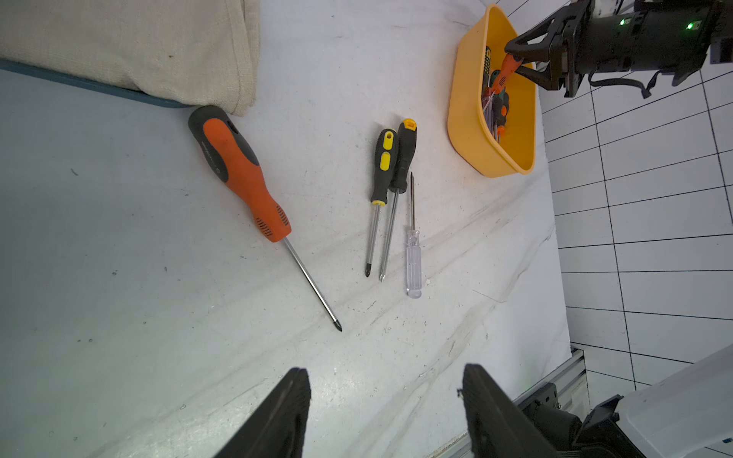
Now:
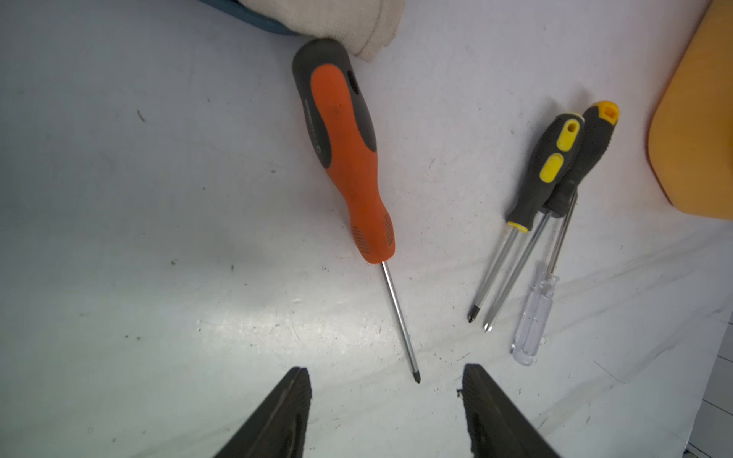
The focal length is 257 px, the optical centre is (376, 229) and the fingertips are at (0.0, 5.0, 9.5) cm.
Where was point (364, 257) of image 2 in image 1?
[269, 239]
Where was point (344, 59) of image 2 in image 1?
[223, 115]
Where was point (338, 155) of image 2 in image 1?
[232, 171]
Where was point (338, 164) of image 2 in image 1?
[233, 177]
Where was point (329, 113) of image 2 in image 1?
[220, 145]
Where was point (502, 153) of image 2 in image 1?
[354, 160]
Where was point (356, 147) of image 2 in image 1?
[244, 164]
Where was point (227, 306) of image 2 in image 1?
[166, 299]
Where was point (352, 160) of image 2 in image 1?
[243, 172]
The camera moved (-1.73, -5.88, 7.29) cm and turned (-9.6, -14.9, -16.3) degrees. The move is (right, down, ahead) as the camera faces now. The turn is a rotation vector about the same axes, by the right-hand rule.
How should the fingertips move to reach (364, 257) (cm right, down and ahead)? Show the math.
In image 1: (269, 239)
Lens distortion: small
Without the rotation = (269, 239) rotated by (9.6, 14.9, 16.3) degrees = (347, 177)
Disparity in y = 177 − 257 = -80 px
Pixels from centre = 177 − 229 = -52 px
Depth = (focal length × move down − pixels from centre × move ahead) / disparity = (257 × (-5.88) − (-52) × 7.29) / (-80) = (-1511.16 − (-379.08)) / (-80) = -1132.08 / (-80) = 14.2 cm
Right of the camera = (x − centre x) × depth / focal length = (364 − 376) × 14.2 / 257 = -0.7 cm
Down from the camera = (y − centre y) × depth / focal length = (257 − 229) × 14.2 / 257 = 1.5 cm
Offset = (right, down, depth) − fingertips = (-0.7, 1.5, 14.2) − (0.0, 5.0, 9.5) = (-0.7, -3.5, 4.7) cm
Between the fingers? no
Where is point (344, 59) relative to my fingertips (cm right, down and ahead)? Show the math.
In image 1: (223, 115)
Lens distortion: small, but non-square pixels can throw off triangulation
Depth by eye ≈ 11.1 cm
Right of the camera ≈ -1.4 cm
Down from the camera ≈ -6.9 cm
Offset = (right, down, depth) − fingertips = (-1.4, -6.9, 11.1) − (0.0, 5.0, 9.5) = (-1.4, -11.9, 1.6) cm
Between the fingers? no
